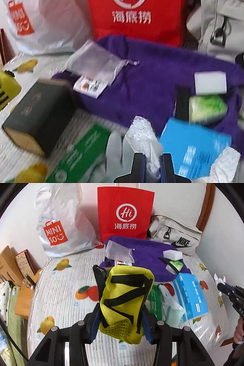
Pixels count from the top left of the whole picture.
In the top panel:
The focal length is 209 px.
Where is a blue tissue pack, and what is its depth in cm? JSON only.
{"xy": [192, 150], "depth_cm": 23.2}
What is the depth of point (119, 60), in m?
0.432
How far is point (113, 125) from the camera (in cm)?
34.0
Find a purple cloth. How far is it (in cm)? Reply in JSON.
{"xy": [148, 79], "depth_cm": 41.5}
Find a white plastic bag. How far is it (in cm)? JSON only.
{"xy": [36, 12], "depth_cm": 39.0}
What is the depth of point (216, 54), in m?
0.415
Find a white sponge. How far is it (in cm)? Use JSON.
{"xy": [211, 83], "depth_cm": 32.0}
